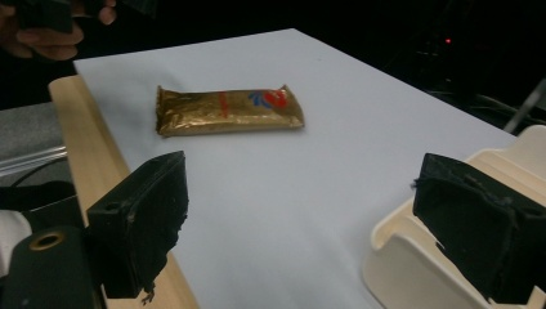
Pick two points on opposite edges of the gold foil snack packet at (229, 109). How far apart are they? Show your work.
Physical span ≈ 19.1 cm
Edges: (156, 111), (300, 109)
Span in pixels = sqrt((300 - 156)^2 + (111 - 109)^2) = 144 px
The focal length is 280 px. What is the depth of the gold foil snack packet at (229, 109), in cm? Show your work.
Distance from the camera = focal length * physical span / span in pixels = 280 * 19.1 / 144 = 37.1 cm
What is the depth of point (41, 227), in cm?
31.2
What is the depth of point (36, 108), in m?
1.442
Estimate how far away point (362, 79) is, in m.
0.532
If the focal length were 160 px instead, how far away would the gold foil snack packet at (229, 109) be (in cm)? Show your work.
Distance from the camera = focal length * physical span / span in pixels = 160 * 19.1 / 144 = 21.2 cm
